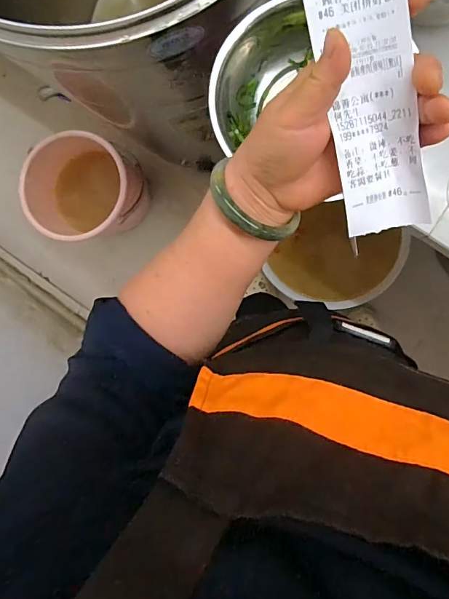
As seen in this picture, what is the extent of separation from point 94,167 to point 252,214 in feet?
3.828

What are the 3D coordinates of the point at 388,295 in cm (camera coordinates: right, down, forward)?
(58.3, -2.5, 138.8)

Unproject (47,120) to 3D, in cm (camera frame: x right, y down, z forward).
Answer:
(-78.8, -82.9, 184.1)

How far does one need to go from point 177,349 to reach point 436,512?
0.188 m

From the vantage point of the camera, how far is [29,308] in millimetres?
1283

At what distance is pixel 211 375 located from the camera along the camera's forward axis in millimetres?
269

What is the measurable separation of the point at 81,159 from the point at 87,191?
101 mm

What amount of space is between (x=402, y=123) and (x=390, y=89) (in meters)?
0.021

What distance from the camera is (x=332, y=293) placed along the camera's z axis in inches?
43.28

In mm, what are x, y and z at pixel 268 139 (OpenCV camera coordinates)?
(26, -97, 229)

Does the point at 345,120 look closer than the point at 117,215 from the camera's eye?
Yes

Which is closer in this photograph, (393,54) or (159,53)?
(393,54)

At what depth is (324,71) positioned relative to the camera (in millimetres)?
189

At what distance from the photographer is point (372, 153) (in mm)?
231

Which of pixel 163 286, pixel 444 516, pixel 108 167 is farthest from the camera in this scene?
pixel 108 167

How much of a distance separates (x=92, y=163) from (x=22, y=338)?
0.543 meters

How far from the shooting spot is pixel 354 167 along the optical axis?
232 mm

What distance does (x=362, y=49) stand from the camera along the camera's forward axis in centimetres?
20.3

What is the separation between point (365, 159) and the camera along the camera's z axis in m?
0.231

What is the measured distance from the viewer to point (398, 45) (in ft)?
0.640

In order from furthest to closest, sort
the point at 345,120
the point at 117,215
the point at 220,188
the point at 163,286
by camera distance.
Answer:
1. the point at 117,215
2. the point at 163,286
3. the point at 220,188
4. the point at 345,120

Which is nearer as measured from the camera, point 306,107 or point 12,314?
point 306,107

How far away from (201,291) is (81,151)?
3.738 ft
